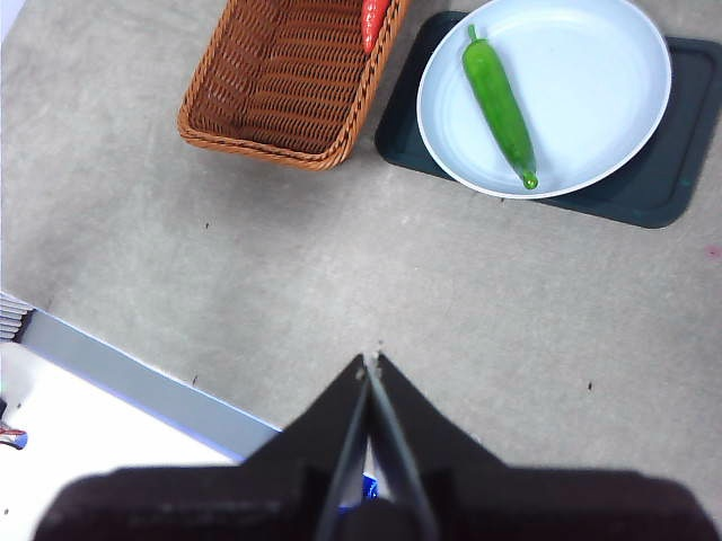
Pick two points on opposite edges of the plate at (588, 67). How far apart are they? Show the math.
Physical size ~ 19.7 cm
Edge pixels: (417, 99), (668, 99)
Size in the image = 668 - 417 = 251 px
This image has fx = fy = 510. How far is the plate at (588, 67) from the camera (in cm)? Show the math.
Distance from the camera = focal length * physical size / size in the image = 510 * 19.7 / 251 = 40.0 cm
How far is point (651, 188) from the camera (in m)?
0.398
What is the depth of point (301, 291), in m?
0.478
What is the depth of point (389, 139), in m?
0.487
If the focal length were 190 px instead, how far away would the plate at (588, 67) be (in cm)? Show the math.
Distance from the camera = focal length * physical size / size in the image = 190 * 19.7 / 251 = 14.9 cm
